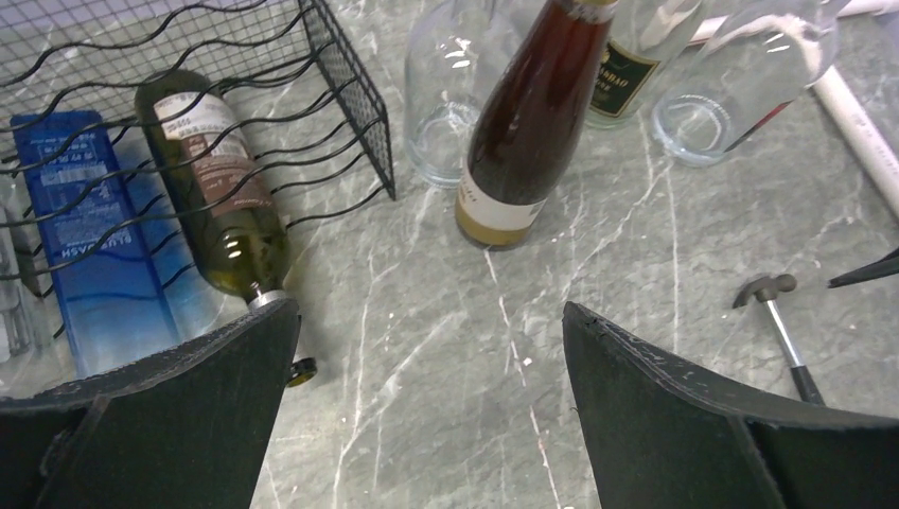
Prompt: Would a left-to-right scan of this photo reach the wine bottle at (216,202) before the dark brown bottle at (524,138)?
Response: yes

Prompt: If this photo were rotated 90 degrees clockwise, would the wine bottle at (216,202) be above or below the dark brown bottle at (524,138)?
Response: above

